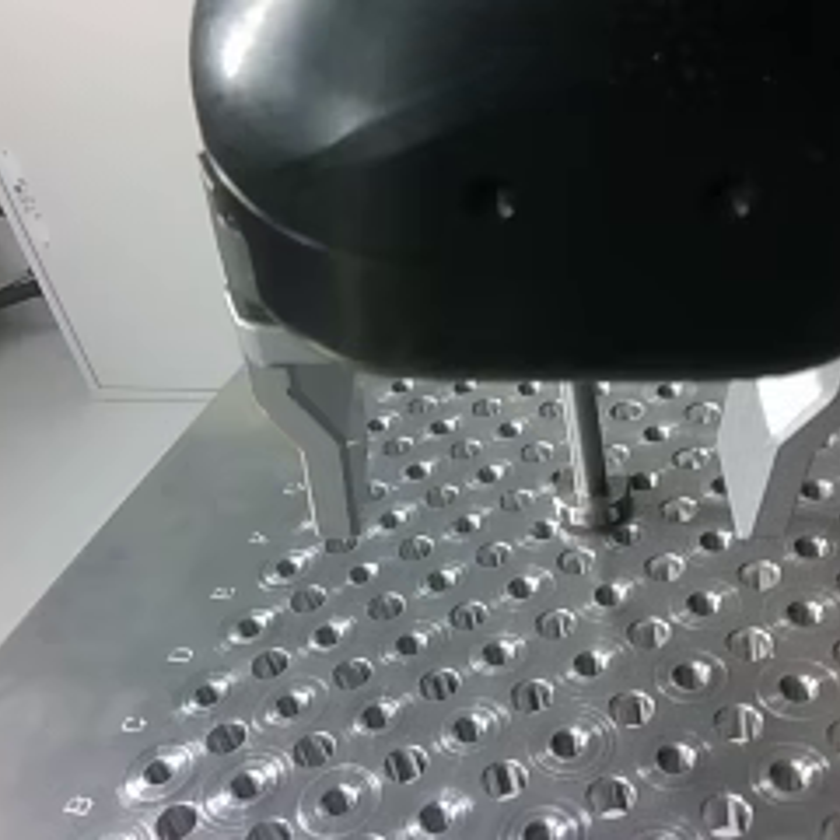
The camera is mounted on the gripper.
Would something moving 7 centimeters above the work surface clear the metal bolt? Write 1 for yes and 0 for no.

1

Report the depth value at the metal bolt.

25.2 centimeters

